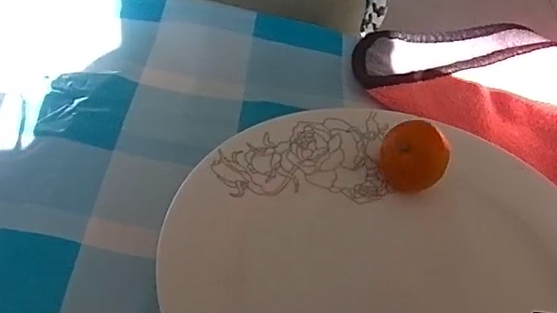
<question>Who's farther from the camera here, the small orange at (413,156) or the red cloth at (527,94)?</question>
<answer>the red cloth</answer>
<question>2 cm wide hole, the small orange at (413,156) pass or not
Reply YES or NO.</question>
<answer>NO</answer>
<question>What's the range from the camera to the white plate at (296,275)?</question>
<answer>248 mm</answer>
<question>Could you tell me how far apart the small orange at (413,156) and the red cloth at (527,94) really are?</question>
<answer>111 mm</answer>
